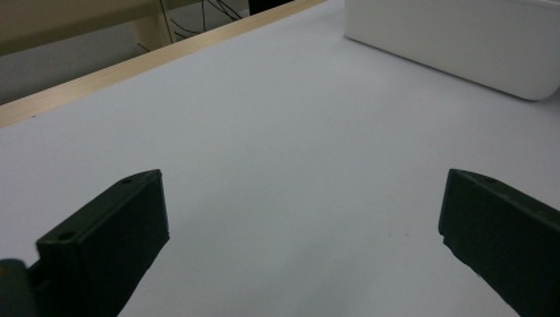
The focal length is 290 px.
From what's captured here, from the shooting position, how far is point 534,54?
0.908ft

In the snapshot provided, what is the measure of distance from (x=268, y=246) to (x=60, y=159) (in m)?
0.211

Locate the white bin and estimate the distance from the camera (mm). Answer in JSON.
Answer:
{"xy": [462, 40], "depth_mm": 313}

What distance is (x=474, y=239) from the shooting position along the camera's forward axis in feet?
0.264

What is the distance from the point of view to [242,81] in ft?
1.165

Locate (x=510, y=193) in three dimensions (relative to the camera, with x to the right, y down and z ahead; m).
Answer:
(0.059, 0.009, 0.073)

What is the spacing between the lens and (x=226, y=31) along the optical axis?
50.4 centimetres

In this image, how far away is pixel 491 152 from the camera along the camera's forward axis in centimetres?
26.0

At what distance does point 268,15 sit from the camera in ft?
1.759

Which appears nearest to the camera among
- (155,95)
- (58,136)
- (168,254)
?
(168,254)

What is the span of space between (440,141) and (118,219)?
280 millimetres

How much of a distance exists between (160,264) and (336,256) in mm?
118

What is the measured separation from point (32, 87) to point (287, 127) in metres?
1.924

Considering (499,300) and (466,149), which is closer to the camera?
(499,300)

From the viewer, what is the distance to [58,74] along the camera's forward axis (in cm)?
168.4

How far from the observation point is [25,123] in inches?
11.65

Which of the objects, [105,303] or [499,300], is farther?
[499,300]

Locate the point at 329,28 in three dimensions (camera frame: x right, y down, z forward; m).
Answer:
(0.081, -0.213, 0.467)
